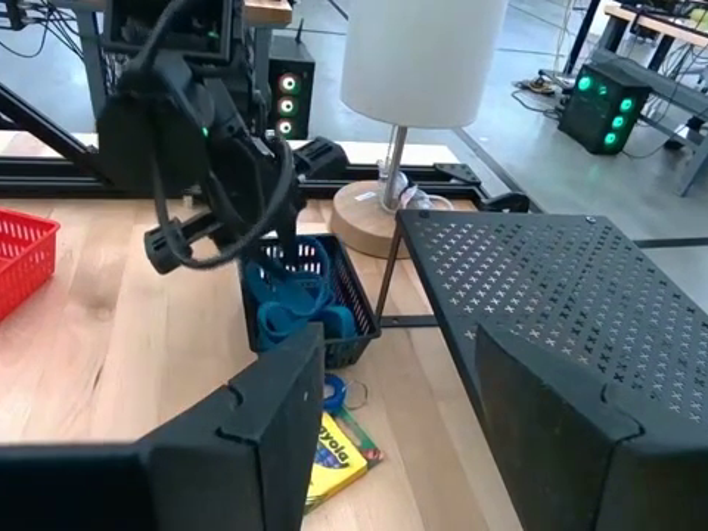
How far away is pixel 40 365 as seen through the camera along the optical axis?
40.5cm

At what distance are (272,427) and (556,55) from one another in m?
5.43

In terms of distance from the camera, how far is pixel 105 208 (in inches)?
23.36

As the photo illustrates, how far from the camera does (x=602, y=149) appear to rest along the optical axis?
3.31 metres

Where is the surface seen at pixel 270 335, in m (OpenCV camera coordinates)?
(-0.070, 0.059, 0.407)

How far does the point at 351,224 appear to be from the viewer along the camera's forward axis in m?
0.58

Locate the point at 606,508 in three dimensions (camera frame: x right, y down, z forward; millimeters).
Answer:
(32, 31, 61)

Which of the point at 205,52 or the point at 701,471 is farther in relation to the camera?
the point at 205,52

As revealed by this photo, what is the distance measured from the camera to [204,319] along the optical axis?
47.2cm

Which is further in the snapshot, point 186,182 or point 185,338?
point 185,338

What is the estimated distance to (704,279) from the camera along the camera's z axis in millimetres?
2259

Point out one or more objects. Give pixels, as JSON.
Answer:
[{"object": "black mesh basket", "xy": [351, 291]}]

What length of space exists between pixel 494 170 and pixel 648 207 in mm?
919

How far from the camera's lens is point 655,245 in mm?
2453

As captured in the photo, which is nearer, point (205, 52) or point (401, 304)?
point (205, 52)

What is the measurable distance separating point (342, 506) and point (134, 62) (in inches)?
12.61

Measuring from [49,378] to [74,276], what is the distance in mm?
132

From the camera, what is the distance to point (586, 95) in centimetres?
332.9
